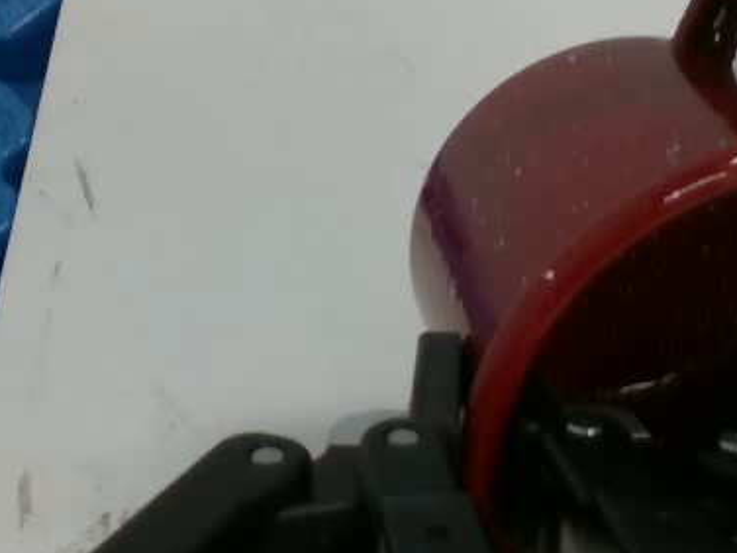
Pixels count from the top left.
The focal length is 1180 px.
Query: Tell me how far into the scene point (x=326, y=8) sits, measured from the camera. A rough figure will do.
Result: I'd say 58 cm.
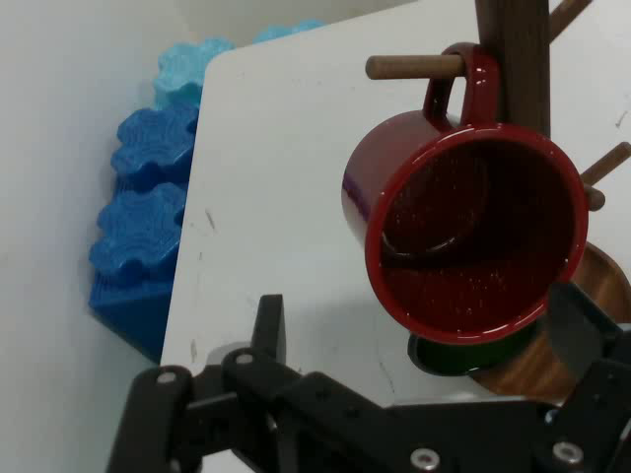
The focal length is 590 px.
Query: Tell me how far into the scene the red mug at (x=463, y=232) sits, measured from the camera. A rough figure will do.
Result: I'd say 34 cm.
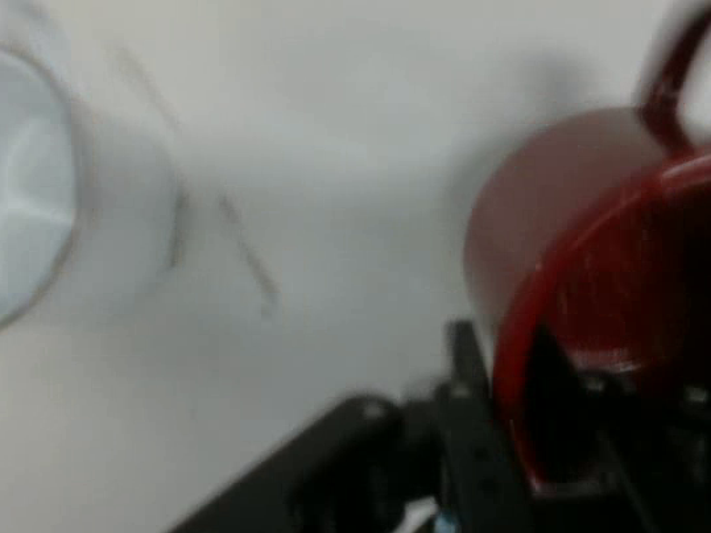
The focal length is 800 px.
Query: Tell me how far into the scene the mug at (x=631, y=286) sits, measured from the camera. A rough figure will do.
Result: I'd say 23 cm.
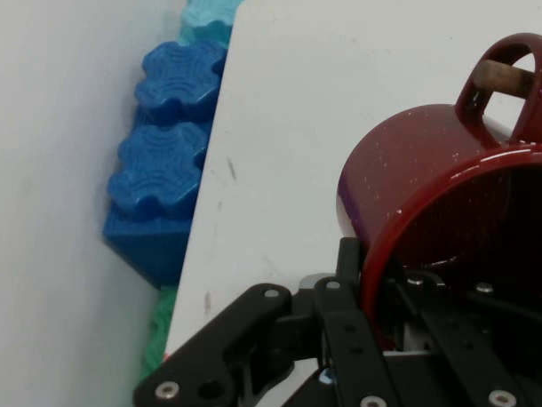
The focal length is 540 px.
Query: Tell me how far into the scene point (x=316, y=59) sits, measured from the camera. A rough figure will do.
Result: I'd say 63 cm.
